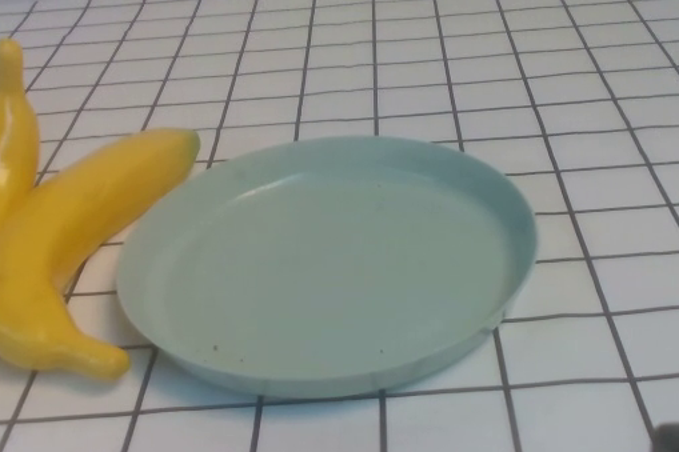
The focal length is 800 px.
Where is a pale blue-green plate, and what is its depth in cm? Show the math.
Pixel: (331, 266)
Opposite edges: (119, 267), (530, 267)
Size in the image = 530 - 119 = 411 px
Actual size: about 18.0 cm
Distance from the camera = focal length * actual size / size in the image = 800 * 18.0 / 411 = 35.0 cm
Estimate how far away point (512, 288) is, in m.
0.346
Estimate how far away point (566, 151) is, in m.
0.452
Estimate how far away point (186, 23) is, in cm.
60.6
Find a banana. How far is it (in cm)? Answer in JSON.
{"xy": [82, 206], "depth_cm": 36.6}
